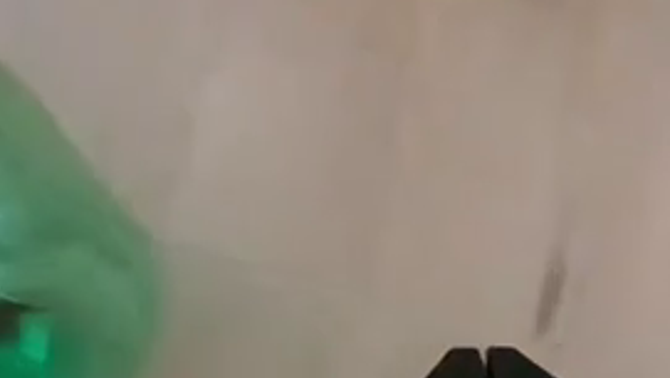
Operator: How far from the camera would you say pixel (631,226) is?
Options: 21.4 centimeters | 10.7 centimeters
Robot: 21.4 centimeters
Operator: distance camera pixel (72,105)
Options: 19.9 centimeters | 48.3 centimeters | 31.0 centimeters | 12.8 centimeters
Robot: 19.9 centimeters
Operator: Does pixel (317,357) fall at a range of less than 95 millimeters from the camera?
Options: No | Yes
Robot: No
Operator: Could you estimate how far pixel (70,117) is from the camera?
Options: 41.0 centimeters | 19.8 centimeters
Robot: 19.8 centimeters
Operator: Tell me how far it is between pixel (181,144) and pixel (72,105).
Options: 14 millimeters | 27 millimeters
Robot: 27 millimeters
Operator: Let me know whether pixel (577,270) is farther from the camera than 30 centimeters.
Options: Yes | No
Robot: No
